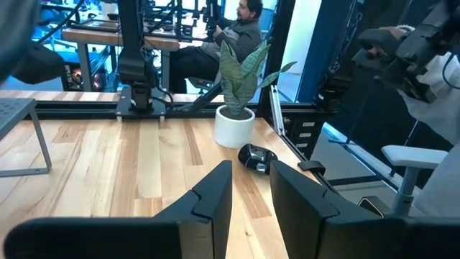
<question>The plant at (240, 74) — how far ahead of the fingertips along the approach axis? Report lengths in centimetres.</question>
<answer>40.8 centimetres</answer>
